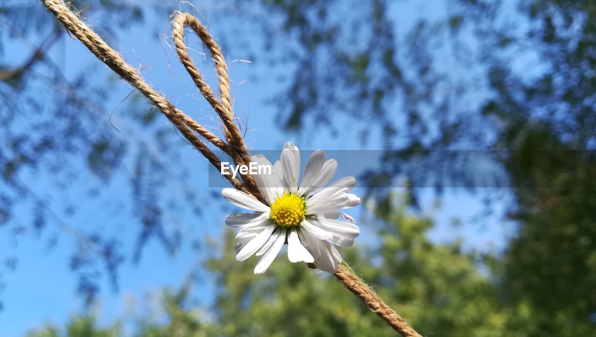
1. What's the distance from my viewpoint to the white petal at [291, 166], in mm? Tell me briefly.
Relative to the camera, the white petal at [291, 166] sits at a depth of 126 millimetres.
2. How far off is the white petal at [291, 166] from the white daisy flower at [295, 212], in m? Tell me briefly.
Straight-line distance, the white daisy flower at [295, 212] to the white petal at [291, 166]: 0.015 metres.
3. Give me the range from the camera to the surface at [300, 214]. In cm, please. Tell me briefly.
Looking through the camera, the surface at [300, 214] is about 12.1 centimetres away.
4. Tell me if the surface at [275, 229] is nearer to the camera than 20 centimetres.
Yes
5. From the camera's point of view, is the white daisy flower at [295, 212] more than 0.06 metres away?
Yes
